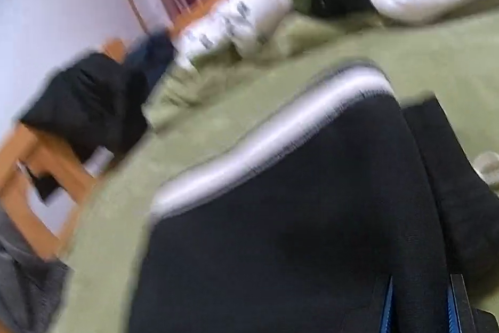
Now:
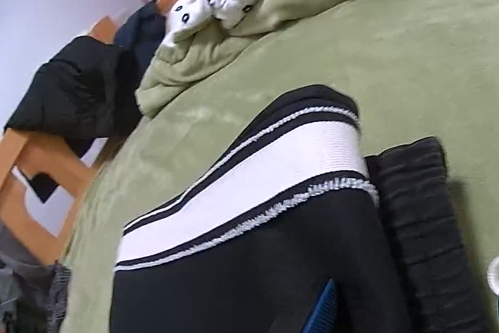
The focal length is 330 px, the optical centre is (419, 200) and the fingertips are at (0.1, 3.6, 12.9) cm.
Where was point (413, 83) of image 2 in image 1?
[411, 85]
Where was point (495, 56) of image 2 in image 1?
[472, 67]
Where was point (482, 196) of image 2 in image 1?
[468, 140]
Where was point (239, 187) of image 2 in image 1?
[293, 120]
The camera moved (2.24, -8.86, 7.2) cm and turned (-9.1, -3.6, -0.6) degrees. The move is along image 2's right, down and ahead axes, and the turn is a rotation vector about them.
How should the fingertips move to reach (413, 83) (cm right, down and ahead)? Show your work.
In image 1: (411, 85)
Lens distortion: small
With the camera's turn undone = (411, 85) rotated by (9.1, 3.6, 0.6) degrees = (434, 22)
Shift in y = 22 - 83 = -61 px
Pixels from centre = 22 - 200 = -178 px
Depth = (focal length * move down - pixels from centre * move ahead) / shift = (330 * (-8.86) - (-178) * 7.2) / (-61) = (-2923.8 - (-1281.6)) / (-61) = -1642.2 / (-61) = 26.9 cm
Right of the camera: about -0.5 cm
Down from the camera: about -9.9 cm
From the fingertips = (right, down, depth) - fingertips = (-0.5, -9.9, 26.9) - (0.1, 3.6, 12.9) = (-0.6, -13.5, 14.0) cm
Would the fingertips close on that exact spot? no
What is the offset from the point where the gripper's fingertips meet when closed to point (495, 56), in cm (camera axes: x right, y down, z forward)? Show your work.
In image 1: (472, 67)
Lens distortion: large, but it mostly cancels out here
With the camera's turn undone = (472, 67) rotated by (9.1, 3.6, 0.6) degrees = (501, 0)
Shift in y = 0 - 56 = -56 px
Pixels from centre = 0 - 200 = -200 px
Depth = (focal length * move down - pixels from centre * move ahead) / shift = (330 * (-8.86) - (-200) * 7.2) / (-56) = (-2923.8 - (-1440)) / (-56) = -1483.8 / (-56) = 26.5 cm
Right of the camera: about 6.6 cm
Down from the camera: about -12.6 cm
From the fingertips = (right, down, depth) - fingertips = (6.6, -12.6, 26.5) - (0.1, 3.6, 12.9) = (6.5, -16.2, 13.6) cm
Would the fingertips close on that exact spot? no
